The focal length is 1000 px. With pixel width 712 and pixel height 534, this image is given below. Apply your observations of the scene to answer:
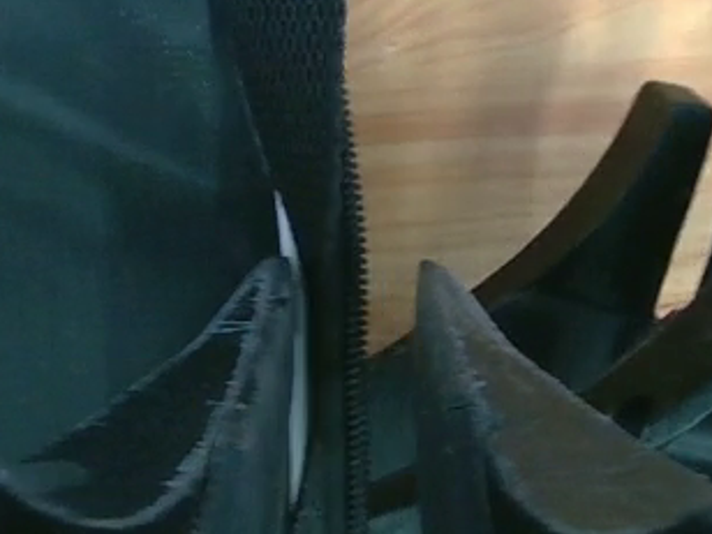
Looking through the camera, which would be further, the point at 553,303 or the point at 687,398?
the point at 553,303

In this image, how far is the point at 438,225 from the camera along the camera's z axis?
23.8 centimetres

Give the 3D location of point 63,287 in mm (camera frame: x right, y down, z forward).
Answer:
(-53, 4, 184)

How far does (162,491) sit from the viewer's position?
0.072m

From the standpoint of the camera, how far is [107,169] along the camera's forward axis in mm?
181

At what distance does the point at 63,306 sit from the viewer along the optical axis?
0.185m

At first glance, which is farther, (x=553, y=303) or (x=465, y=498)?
(x=553, y=303)

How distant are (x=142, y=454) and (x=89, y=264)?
11.0 cm

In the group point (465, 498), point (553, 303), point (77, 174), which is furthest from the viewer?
point (553, 303)

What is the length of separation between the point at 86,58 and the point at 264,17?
0.106ft

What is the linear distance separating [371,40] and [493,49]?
0.034m

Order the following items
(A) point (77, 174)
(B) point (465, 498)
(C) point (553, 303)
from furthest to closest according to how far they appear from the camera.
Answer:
(C) point (553, 303) > (A) point (77, 174) > (B) point (465, 498)

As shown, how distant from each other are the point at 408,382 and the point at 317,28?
76mm

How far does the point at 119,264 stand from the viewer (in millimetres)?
188

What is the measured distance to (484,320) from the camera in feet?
0.392

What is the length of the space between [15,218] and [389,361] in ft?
0.269

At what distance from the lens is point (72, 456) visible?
0.081 meters

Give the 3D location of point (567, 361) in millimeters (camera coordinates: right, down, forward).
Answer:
(43, 19, 206)

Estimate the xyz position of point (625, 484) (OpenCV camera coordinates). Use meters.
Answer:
(0.020, 0.016, 0.075)

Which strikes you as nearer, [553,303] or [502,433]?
[502,433]

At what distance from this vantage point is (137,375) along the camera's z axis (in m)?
0.197

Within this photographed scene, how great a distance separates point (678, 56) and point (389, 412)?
132 millimetres

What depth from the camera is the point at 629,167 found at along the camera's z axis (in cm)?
19.8
